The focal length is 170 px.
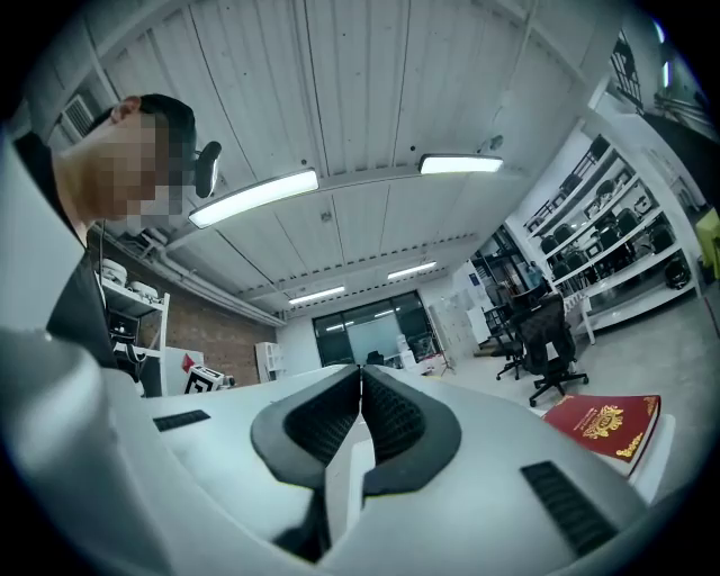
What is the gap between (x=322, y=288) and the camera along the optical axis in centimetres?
415.5

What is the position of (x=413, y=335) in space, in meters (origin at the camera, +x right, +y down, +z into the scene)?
(1.440, 1.514, 4.490)

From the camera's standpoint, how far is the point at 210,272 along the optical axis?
2397mm

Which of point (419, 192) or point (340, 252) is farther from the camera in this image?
point (340, 252)

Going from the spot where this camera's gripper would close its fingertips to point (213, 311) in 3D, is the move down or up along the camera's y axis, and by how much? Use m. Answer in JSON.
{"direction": "down", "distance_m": 0.488}

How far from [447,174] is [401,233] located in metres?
1.365

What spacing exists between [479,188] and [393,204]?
1612mm

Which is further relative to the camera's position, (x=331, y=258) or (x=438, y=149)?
(x=331, y=258)

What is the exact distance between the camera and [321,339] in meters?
4.414

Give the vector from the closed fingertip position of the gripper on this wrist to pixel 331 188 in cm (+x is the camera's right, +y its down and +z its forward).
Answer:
(-29.4, -97.9, 144.7)

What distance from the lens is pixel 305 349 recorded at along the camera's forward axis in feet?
13.918

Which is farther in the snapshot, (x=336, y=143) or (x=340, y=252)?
(x=340, y=252)

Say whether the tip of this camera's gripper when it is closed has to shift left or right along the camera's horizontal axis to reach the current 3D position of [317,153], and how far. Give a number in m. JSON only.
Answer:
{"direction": "left", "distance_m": 0.421}

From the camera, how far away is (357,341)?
14.480ft

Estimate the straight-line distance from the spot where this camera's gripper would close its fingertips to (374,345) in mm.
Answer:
4606

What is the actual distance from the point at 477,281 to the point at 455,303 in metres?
1.184

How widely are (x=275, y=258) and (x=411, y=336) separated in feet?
12.731

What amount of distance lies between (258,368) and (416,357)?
4004mm

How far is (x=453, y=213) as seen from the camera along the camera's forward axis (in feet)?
9.340

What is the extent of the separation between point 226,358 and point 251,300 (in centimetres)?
143.7

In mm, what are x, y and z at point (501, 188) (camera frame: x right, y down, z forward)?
(2590, -1728, 2390)

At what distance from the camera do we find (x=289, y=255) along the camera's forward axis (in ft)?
8.976

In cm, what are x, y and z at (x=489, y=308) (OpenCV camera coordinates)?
(400.5, 85.7, 453.9)

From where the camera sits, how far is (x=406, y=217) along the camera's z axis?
2676 mm

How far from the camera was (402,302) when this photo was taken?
479.2 centimetres

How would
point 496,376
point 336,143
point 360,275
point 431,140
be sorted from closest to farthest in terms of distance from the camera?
point 336,143, point 431,140, point 496,376, point 360,275

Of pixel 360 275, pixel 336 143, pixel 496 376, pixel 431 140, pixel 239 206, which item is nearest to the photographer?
pixel 239 206
